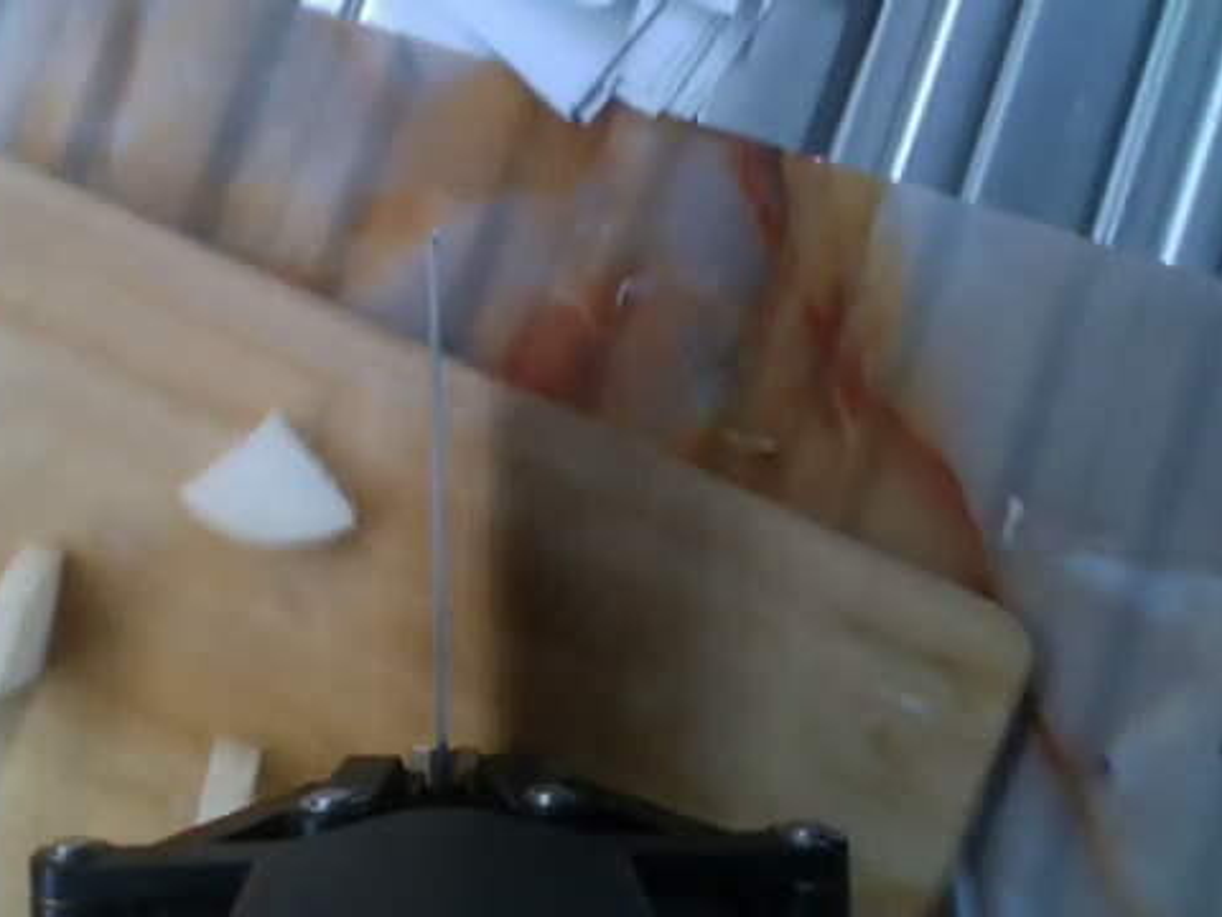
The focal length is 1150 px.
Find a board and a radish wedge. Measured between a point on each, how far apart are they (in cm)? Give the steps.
Board: at (36, 355), depth ≈ 30.9 cm
Radish wedge: at (263, 495), depth ≈ 30.0 cm
Gap in the image plane ≈ 7.2 cm
Depth gap = 30.9 − 30.0 = 0.9 cm
Distance = √(gap in the image plane² + depth gap²) = √(7.2² + 0.9²) = 7.3 cm
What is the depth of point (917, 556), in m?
0.32
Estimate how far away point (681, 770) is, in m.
0.30
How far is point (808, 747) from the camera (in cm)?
29.6
